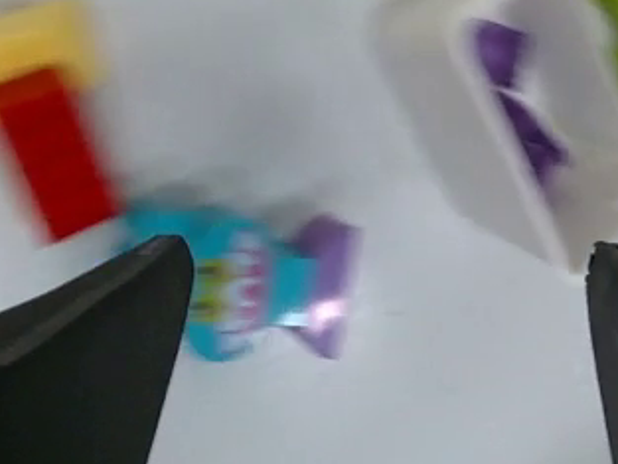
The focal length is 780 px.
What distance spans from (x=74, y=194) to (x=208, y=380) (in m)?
0.117

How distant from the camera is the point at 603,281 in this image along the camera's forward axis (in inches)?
5.14

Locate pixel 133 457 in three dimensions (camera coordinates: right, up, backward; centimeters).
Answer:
(-2.7, -3.5, -13.0)

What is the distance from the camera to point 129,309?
4.98 inches

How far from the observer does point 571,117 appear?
409mm

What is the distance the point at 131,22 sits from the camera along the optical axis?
0.329m

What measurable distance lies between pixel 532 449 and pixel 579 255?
0.604 ft

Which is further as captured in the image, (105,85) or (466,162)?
(466,162)

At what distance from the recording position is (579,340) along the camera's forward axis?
1.589ft

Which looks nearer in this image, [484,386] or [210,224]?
[210,224]

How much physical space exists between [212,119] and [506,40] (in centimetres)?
15.3

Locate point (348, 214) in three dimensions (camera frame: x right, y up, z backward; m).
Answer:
(0.021, 0.009, -0.393)

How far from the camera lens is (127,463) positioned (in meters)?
0.128

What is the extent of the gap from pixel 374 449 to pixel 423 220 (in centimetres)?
12.8

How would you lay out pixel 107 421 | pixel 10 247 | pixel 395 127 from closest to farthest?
pixel 107 421 → pixel 10 247 → pixel 395 127

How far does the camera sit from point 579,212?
37.9 cm

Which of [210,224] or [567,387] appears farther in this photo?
[567,387]

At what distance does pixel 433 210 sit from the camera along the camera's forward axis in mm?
415

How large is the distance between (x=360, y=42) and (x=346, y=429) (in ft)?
0.662

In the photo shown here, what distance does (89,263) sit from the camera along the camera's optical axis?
1.128 feet

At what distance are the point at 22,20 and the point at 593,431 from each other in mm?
420

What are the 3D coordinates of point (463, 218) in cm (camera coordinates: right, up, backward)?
(8.6, 0.8, -42.4)

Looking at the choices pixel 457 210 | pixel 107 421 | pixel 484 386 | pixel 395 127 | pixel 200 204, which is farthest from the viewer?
pixel 484 386
